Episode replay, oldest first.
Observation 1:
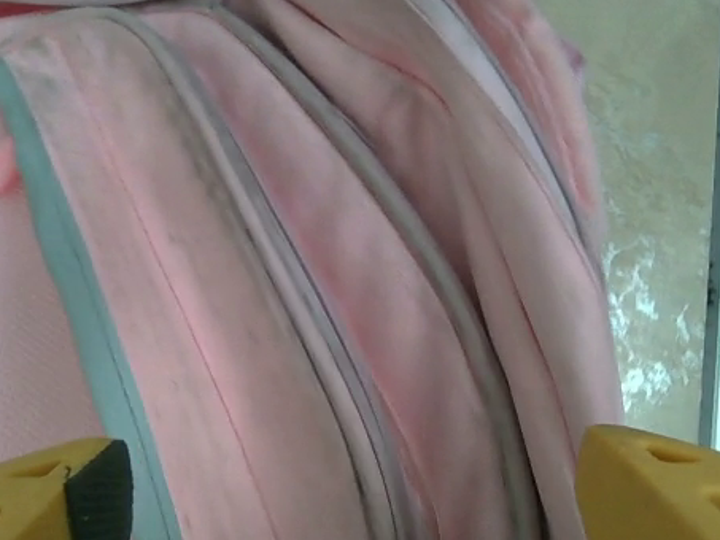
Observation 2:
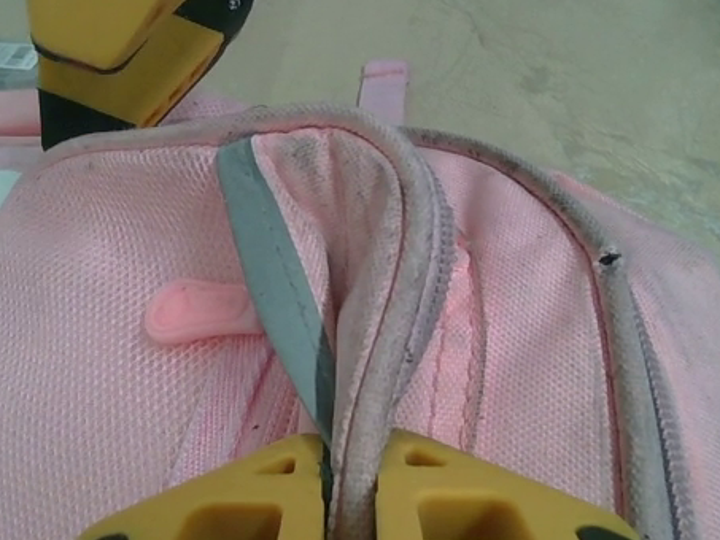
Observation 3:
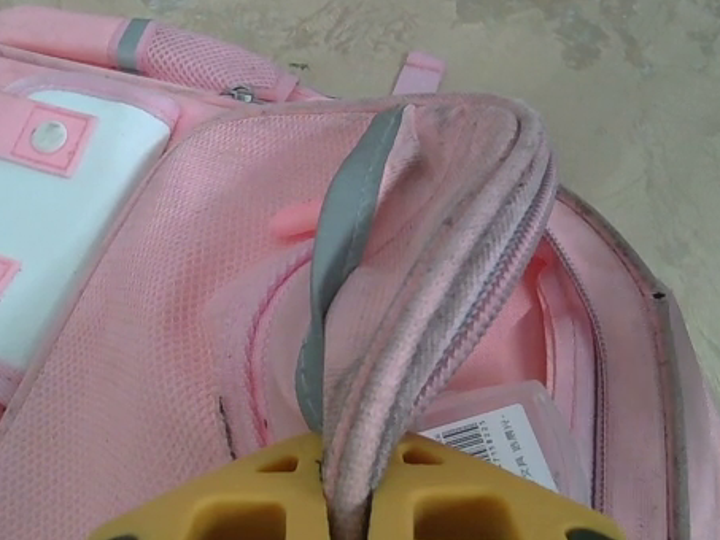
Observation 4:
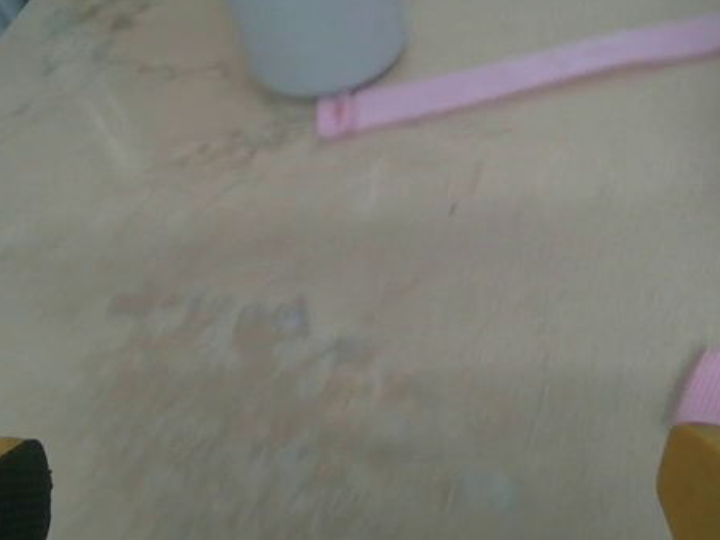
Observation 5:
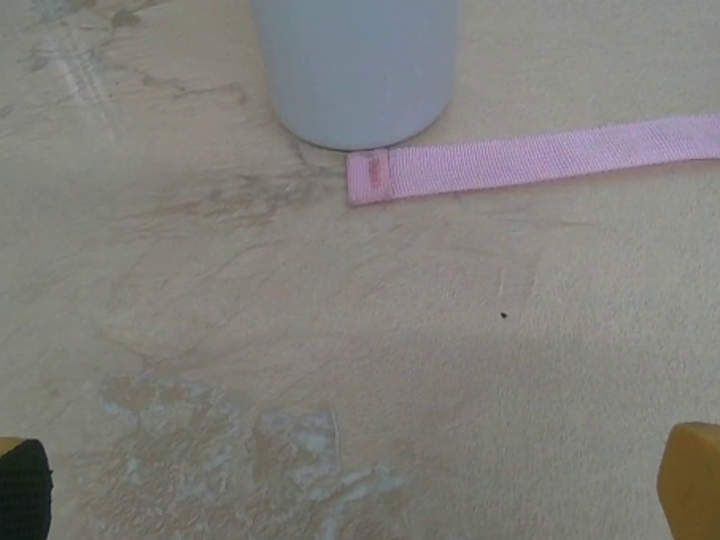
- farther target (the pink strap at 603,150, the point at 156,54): the point at 156,54
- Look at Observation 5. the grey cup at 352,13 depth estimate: 18.5 cm
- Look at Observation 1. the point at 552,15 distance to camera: 34.1 cm
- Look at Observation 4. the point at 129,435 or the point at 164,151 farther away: the point at 164,151
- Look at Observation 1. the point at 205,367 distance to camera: 15.8 cm
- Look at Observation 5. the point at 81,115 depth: 25.6 cm
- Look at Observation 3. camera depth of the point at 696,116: 44.5 cm
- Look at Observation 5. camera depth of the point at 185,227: 21.7 cm
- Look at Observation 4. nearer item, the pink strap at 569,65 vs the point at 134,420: the point at 134,420
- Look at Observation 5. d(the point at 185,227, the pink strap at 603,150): 15.3 cm
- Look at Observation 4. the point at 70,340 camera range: 20.5 cm
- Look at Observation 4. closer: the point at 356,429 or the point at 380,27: the point at 356,429
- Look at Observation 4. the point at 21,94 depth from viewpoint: 30.8 cm
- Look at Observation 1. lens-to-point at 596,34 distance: 33.8 cm
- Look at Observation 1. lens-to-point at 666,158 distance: 31.1 cm
